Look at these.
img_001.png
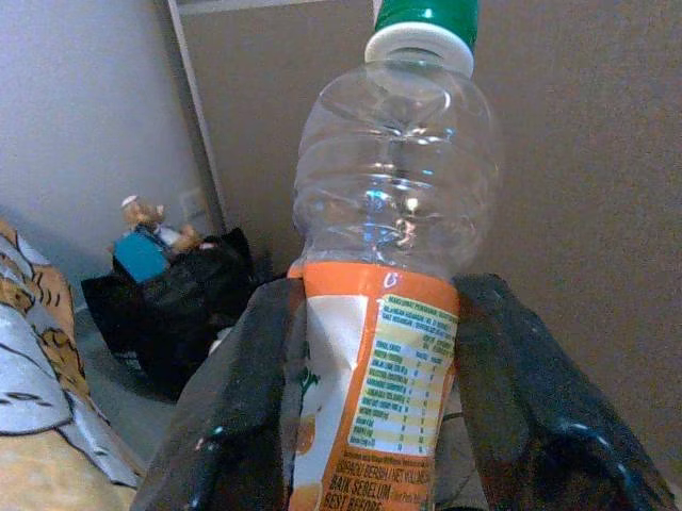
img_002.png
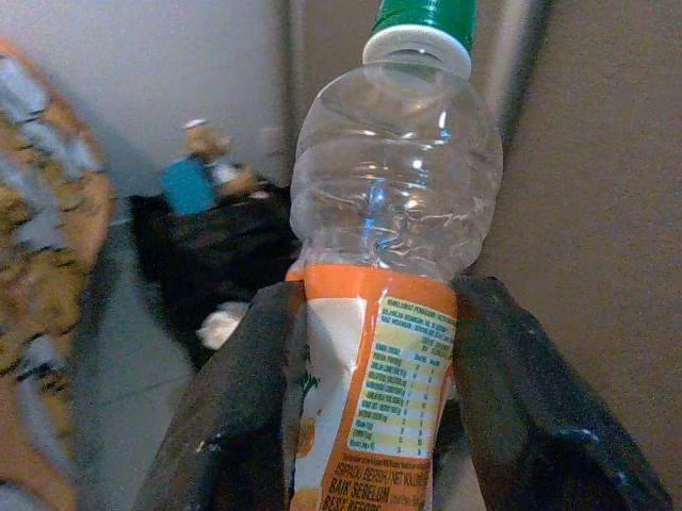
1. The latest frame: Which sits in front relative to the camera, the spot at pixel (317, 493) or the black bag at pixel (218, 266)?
spot at pixel (317, 493)
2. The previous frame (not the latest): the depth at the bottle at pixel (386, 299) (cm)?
8.6
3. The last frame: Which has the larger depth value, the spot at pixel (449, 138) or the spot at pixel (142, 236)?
spot at pixel (142, 236)
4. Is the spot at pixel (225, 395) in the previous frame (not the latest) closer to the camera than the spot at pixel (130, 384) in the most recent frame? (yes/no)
Yes.
